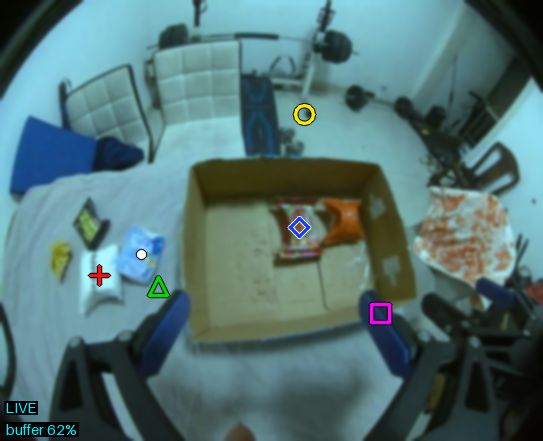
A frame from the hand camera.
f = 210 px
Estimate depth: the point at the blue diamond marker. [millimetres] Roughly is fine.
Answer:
The depth is 369 millimeters.
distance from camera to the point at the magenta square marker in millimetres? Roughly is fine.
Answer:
Looks like 85 millimeters.
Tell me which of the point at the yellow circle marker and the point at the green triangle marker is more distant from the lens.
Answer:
Probably the point at the yellow circle marker.
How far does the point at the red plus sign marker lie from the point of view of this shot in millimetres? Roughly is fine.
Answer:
Roughly 271 millimeters.
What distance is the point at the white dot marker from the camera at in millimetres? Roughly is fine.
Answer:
313 millimeters or so.
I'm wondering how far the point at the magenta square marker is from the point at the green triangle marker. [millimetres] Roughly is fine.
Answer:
About 358 millimeters, straight-line.
